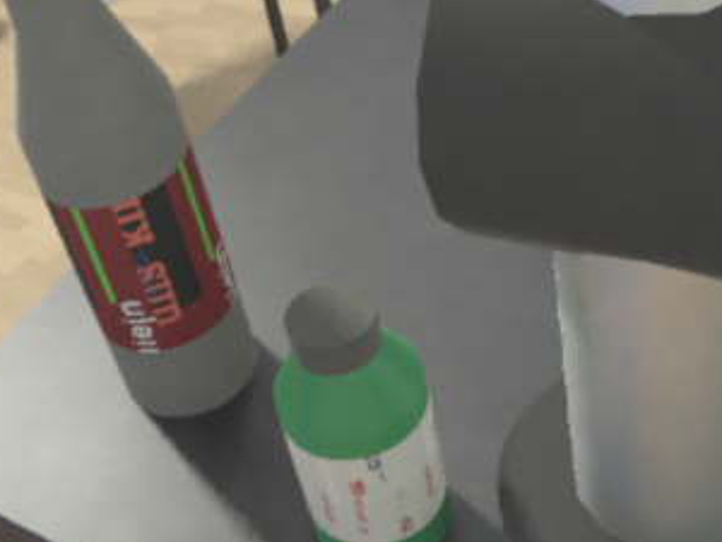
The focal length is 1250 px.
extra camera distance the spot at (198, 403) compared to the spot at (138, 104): 3.3 in.
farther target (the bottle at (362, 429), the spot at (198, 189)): The spot at (198, 189).
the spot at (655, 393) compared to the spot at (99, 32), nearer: The spot at (655, 393).
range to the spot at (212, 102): 94.5 in.
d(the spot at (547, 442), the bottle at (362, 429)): 2.8 in.
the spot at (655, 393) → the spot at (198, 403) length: 8.9 in.
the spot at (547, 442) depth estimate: 17.1 in.
